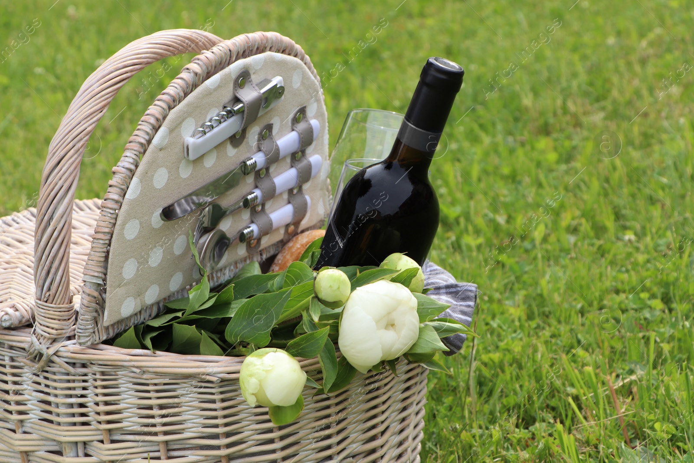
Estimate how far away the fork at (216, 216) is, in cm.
127.8
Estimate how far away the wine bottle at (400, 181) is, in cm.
127.7
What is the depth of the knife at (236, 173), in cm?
127.3
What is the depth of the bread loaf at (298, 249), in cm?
138.1
